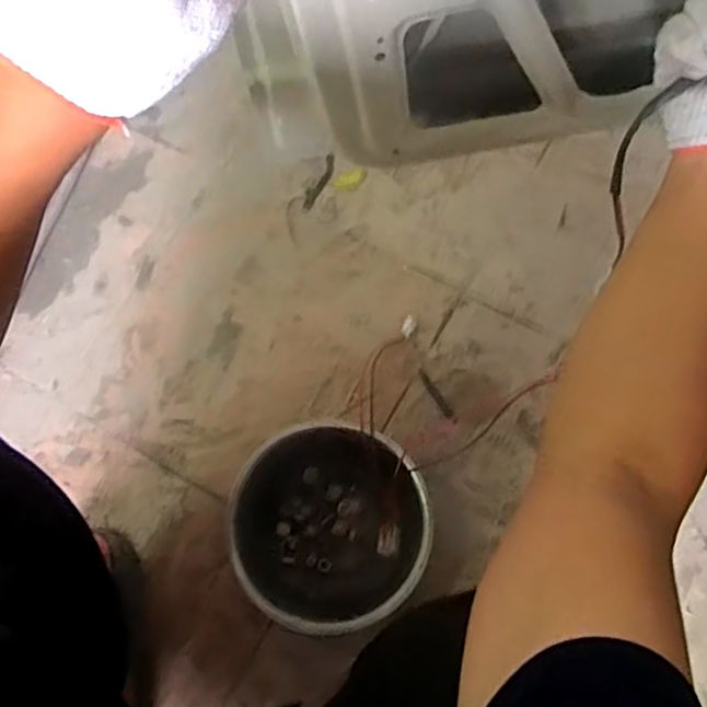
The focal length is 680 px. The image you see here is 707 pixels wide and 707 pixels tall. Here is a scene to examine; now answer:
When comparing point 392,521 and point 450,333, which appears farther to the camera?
point 450,333

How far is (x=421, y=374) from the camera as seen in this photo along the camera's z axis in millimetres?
891

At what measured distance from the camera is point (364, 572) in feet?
2.681

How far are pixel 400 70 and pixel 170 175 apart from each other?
598 millimetres

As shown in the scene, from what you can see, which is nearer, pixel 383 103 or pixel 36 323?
pixel 383 103

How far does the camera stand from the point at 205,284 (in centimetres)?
95.1

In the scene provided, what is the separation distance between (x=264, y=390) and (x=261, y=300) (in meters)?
0.131

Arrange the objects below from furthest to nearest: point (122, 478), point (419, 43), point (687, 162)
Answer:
1. point (122, 478)
2. point (419, 43)
3. point (687, 162)

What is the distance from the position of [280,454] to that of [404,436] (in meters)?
0.160

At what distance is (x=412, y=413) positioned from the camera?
876 mm

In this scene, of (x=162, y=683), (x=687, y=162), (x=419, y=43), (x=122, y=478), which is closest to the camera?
(x=687, y=162)

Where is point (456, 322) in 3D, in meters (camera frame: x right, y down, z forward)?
(0.139, -0.042, 0.913)

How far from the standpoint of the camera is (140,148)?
3.387 feet

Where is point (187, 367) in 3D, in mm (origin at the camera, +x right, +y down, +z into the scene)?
(-223, 18, 913)

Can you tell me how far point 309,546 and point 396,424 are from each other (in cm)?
18.7

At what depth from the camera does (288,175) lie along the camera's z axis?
99.4 cm

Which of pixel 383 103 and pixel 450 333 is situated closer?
pixel 383 103

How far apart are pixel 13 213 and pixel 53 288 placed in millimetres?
715

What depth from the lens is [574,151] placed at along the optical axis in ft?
3.252

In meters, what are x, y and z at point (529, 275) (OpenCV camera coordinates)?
(0.239, -0.106, 0.922)

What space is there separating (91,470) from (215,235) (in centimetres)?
36.4

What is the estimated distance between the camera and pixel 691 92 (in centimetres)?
46.4

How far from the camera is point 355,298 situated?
92.9cm
